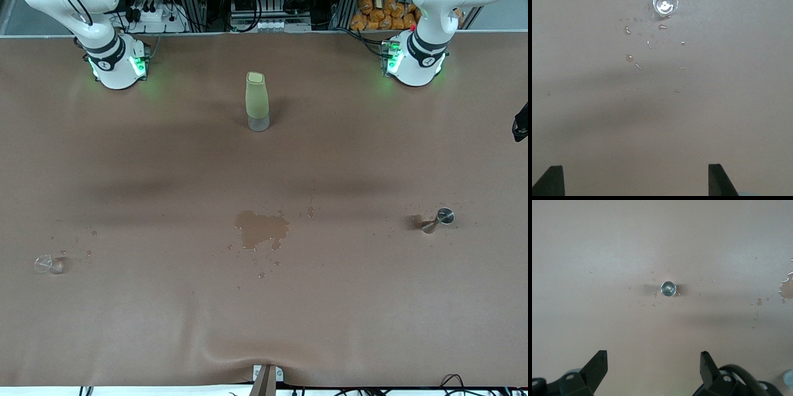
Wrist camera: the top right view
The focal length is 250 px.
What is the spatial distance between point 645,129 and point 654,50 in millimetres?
197

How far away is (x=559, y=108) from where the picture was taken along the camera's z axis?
0.60 metres

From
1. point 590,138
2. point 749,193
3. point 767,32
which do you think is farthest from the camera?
point 749,193

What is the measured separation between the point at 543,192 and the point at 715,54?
1.639 ft

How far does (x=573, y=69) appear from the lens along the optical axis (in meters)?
0.58

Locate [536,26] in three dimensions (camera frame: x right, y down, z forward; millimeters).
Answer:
(-293, -166, 549)

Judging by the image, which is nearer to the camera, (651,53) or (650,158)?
(651,53)

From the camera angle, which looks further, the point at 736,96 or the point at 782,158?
the point at 782,158

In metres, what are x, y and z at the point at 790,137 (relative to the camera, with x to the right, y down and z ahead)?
(0.315, 0.096, 0.624)

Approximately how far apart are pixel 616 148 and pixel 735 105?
31.3 centimetres

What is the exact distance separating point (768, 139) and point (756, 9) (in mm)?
315

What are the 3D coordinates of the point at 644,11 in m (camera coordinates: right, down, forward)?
(-0.041, -0.196, 0.542)

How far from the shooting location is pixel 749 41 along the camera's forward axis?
22.13 inches

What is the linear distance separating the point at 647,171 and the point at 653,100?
19.1cm

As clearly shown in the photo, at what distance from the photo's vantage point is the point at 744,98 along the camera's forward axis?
0.60 metres

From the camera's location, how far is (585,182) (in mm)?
653

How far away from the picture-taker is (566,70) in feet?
1.89

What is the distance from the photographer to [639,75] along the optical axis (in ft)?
1.90

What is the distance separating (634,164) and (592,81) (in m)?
0.24

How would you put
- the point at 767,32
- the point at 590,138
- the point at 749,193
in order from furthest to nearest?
the point at 749,193 → the point at 590,138 → the point at 767,32

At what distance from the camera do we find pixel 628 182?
0.65 meters

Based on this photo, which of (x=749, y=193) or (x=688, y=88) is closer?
(x=688, y=88)

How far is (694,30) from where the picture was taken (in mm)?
555
